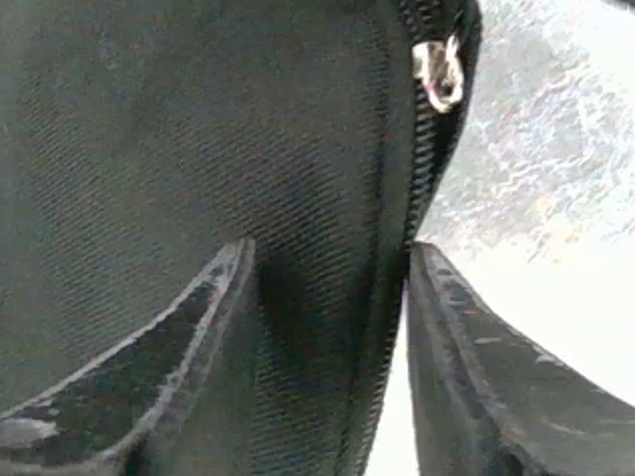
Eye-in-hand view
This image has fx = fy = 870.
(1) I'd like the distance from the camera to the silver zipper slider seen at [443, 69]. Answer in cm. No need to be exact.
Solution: 14
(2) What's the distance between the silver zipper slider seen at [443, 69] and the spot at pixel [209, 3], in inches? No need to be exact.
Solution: 2
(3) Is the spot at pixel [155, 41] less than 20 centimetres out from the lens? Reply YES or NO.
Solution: YES
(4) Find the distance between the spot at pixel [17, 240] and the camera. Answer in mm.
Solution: 176
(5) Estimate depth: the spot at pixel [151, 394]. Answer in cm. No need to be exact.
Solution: 9
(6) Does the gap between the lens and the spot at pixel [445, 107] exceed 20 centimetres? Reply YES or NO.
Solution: NO
